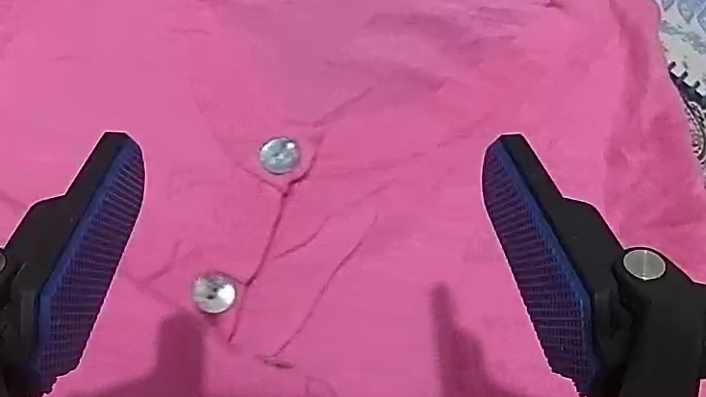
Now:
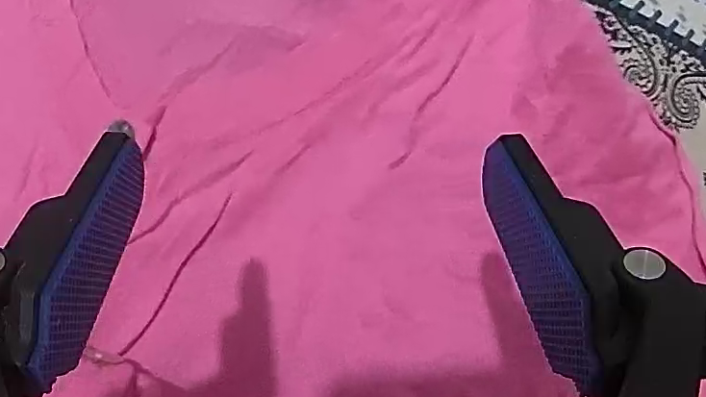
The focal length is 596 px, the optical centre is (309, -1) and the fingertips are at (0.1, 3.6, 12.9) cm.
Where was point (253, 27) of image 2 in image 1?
[402, 66]
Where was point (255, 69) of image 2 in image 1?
[404, 104]
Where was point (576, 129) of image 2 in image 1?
[653, 181]
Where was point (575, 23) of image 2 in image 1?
[666, 96]
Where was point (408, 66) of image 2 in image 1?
[534, 117]
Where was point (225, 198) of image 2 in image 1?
[372, 218]
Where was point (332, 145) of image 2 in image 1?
[469, 178]
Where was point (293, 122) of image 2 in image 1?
[436, 154]
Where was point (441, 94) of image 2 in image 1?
[559, 143]
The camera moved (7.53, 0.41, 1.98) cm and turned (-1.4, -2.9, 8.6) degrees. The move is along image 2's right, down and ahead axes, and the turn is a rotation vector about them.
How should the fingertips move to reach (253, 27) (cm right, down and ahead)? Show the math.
In image 1: (402, 66)
Lens distortion: small
Without the rotation = (402, 66) rotated by (1.4, 2.9, -8.6) degrees = (441, 35)
Shift in x = 441 - 253 = 188 px
Pixels from centre = 441 - 309 = 132 px
Depth = (focal length · move right - pixels from centre · move ahead) / shift = (596 · 7.53 - 132 · 1.98) / 188 = (4487.88 - 261.36) / 188 = 4226.52 / 188 = 22.5 cm
Right of the camera = (x - centre x) · depth / focal length = (253 - 309) · 22.5 / 596 = -2.1 cm
Down from the camera = (y - centre y) · depth / focal length = (27 - (-1)) · 22.5 / 596 = 1.1 cm
Offset = (right, down, depth) - fingertips = (-2.1, 1.1, 22.5) - (0.1, 3.6, 12.9) = (-2.2, -2.5, 9.6) cm
Would closing now pinch that exact spot? no
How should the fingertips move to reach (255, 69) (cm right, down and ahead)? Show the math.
In image 1: (404, 104)
Lens distortion: small
Without the rotation = (404, 104) rotated by (1.4, 2.9, -8.6) degrees = (448, 72)
Shift in x = 448 - 255 = 193 px
Pixels from centre = 448 - 309 = 139 px
Depth = (focal length · move right - pixels from centre · move ahead) / shift = (596 · 7.53 - 139 · 1.98) / 193 = (4487.88 - 275.22) / 193 = 4212.66 / 193 = 21.8 cm
Right of the camera = (x - centre x) · depth / focal length = (255 - 309) · 21.8 / 596 = -2.0 cm
Down from the camera = (y - centre y) · depth / focal length = (69 - (-1)) · 21.8 / 596 = 2.6 cm
Offset = (right, down, depth) - fingertips = (-2.0, 2.6, 21.8) - (0.1, 3.6, 12.9) = (-2.1, -1.0, 8.9) cm
Would closing now pinch that exact spot? no
